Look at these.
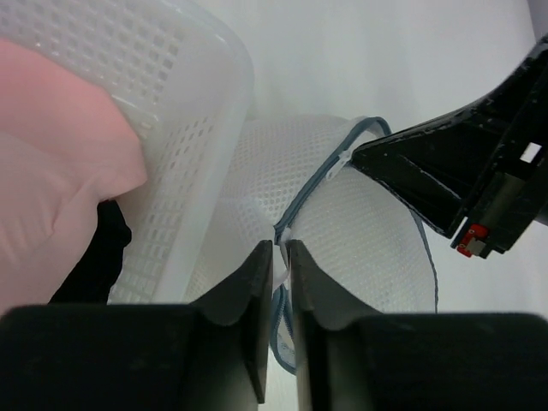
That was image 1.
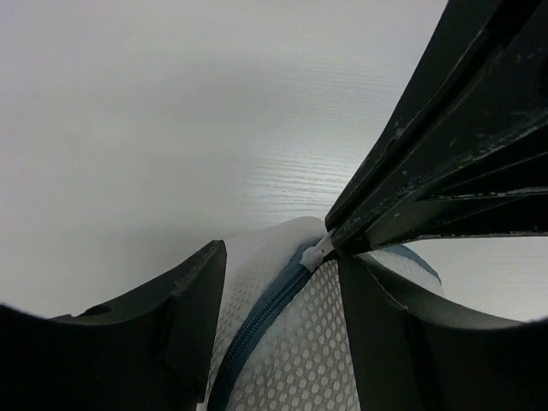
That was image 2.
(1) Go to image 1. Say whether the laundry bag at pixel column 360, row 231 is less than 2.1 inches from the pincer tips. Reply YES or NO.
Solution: NO
